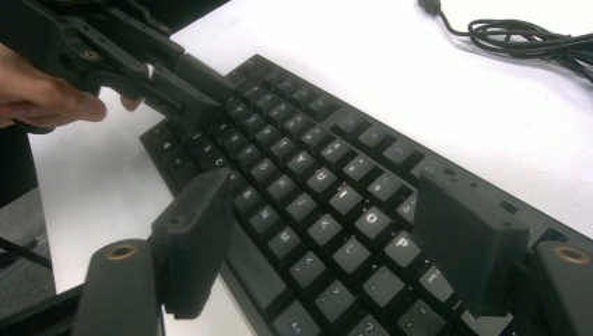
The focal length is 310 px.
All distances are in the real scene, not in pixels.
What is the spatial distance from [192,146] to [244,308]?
12.2cm

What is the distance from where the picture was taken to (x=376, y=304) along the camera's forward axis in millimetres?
125

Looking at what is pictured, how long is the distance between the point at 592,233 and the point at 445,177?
10.8 cm

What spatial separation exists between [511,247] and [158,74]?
0.176 metres

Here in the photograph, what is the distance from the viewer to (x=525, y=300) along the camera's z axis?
6.2 cm

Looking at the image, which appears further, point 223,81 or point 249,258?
point 223,81

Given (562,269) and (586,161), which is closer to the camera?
(562,269)

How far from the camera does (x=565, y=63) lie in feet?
0.657

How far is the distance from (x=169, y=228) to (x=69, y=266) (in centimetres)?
19.5

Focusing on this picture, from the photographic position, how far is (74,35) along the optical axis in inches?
6.20

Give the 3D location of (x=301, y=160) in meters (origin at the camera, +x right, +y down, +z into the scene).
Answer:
(0.003, -0.005, 0.182)

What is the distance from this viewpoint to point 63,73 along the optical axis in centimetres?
15.6

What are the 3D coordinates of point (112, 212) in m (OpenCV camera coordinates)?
(-0.137, 0.033, 0.226)

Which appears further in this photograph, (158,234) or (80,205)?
(80,205)

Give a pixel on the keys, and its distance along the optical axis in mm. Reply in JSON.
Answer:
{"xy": [320, 177], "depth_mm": 171}

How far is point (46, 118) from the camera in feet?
0.697

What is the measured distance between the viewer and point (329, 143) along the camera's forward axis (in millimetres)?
189

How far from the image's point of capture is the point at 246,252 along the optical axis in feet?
0.516
